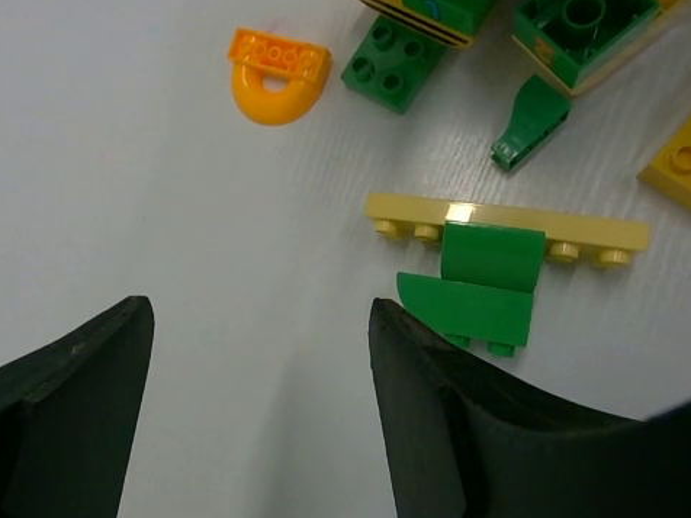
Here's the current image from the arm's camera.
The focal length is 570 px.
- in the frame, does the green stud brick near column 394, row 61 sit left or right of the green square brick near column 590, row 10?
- Left
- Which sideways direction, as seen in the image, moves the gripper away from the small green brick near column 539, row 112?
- Left
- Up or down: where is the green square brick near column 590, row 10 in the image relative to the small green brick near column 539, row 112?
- Up
